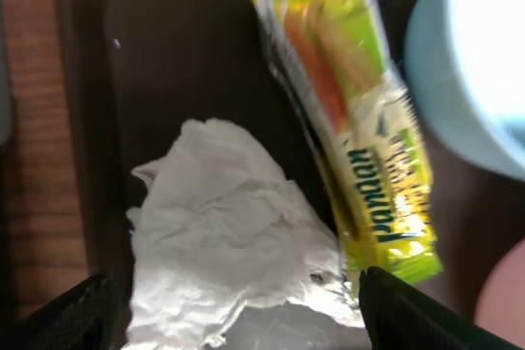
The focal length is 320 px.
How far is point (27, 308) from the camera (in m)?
0.137
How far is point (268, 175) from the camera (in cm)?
11.4
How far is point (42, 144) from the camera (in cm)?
13.7
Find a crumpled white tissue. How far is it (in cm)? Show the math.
Location: (231, 243)
Edge pixels: (132, 234), (332, 234)
Size in pixels = 332 - 132 = 200 px
True size ≈ 7.6 cm
Depth = focal length * true size / size in pixels = 320 * 7.6 / 200 = 12.2 cm
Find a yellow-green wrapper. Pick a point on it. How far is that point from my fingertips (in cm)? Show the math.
Where the fingertips would meet: pixel (230, 287), depth ≈ 9.5 cm
Yellow-green wrapper: pixel (358, 146), depth ≈ 12.1 cm
Ahead = object depth - fingertip depth = 12.1 - 9.5 = 2.6 cm
Right of the fingertips ≈ 4.9 cm
Down from the fingertips ≈ -4.5 cm
Straight-line distance = sqrt(ahead^2 + right^2 + down^2) = sqrt(2.6^2 + 4.9^2 + (-4.5)^2) = 7.1 cm
